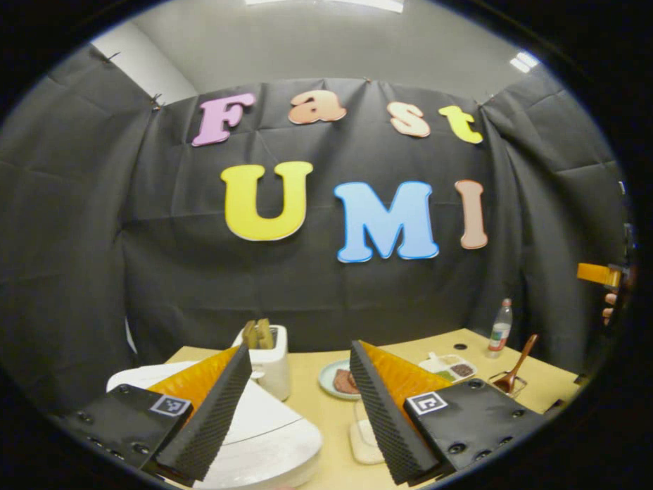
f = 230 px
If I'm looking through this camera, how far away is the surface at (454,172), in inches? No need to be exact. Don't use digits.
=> thirty-two inches
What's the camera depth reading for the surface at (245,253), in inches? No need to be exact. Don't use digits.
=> thirty inches
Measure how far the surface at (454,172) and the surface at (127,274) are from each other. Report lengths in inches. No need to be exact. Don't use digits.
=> fifty-nine inches
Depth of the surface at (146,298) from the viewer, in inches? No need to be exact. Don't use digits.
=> twenty-seven inches
